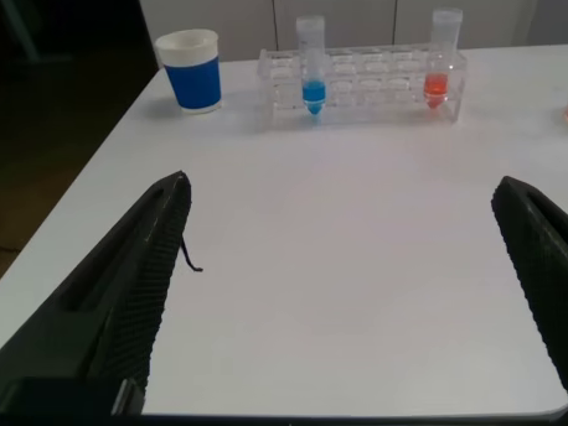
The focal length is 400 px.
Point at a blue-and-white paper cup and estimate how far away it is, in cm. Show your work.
Pixel: (185, 47)
Edge pixels: (186, 29), (190, 112)
Span in the image = √((190 - 186)² + (112 - 29)²) = 83 px
Actual span ≈ 10.9 cm
Depth = focal length × actual span / span in the image = 400 × 10.9 / 83 = 52.5 cm
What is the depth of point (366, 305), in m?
0.295
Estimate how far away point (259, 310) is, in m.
0.298
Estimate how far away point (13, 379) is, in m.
0.062
